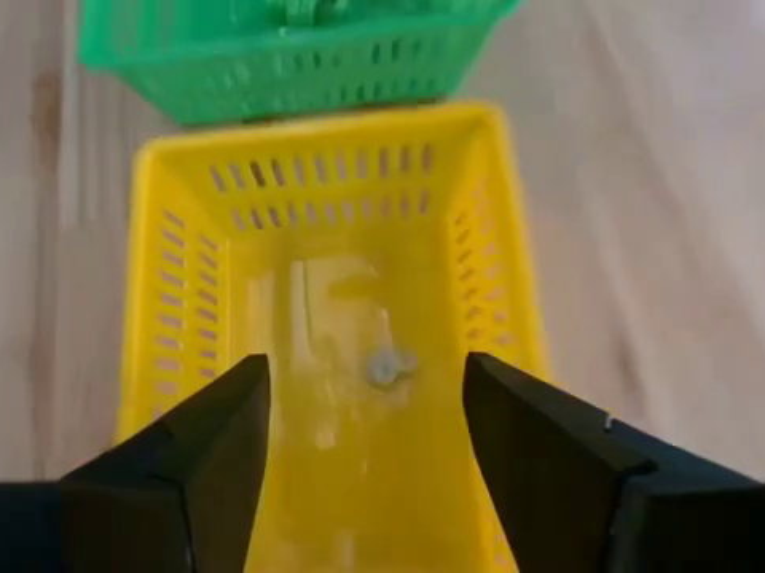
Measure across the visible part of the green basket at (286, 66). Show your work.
Actual size ~ 13.8 cm
Opposite edges: (85, 63), (470, 63)
Size in the image = 470 - 85 = 385 px
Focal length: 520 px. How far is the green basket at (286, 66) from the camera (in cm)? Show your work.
Distance = focal length * actual size / size in the image = 520 * 13.8 / 385 = 18.6 cm
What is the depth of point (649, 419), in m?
0.174
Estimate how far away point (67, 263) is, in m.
0.220
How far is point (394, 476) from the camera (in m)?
0.180
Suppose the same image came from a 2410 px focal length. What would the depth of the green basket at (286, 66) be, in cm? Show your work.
Distance = focal length * actual size / size in the image = 2410 * 13.8 / 385 = 86.4 cm
